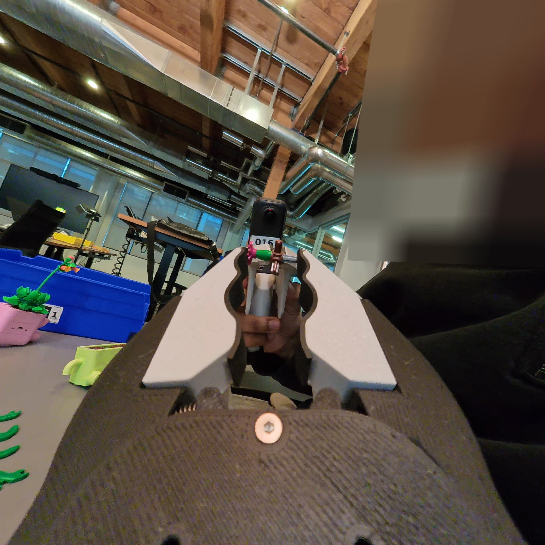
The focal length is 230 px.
Q: Is the separation between the point at [88, 201] and the camera under 9.6 ft?
a: Yes
b: No
A: b: No
Q: quick q: the point at [275, 162] farther from cam than the point at [108, 153]?
a: Yes
b: No
A: b: No
Q: From the camera, how far is the point at [402, 395]?
a: 0.1 ft
b: 0.2 ft
c: 0.4 ft
d: 0.8 ft
A: b: 0.2 ft
Q: Determine the distance from the point at [275, 245] to the point at [108, 153].
a: 10.1 ft
b: 45.1 ft
c: 21.4 ft
A: c: 21.4 ft
Q: Of the point at [409, 503] and the point at [275, 245], which has the smaller depth?
a: the point at [409, 503]
b: the point at [275, 245]
A: a: the point at [409, 503]
